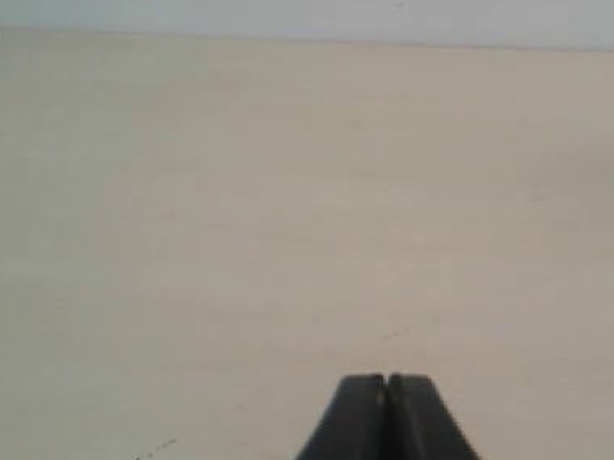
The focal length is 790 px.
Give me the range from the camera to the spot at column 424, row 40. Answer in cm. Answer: about 62.7 cm
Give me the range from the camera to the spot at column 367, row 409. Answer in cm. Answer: about 10.2 cm
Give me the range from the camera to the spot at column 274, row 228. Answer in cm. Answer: about 44.4 cm
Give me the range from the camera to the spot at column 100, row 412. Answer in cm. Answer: about 34.9 cm
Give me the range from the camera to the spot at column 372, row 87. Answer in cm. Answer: about 57.5 cm
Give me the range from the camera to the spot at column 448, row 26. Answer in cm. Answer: about 61.6 cm
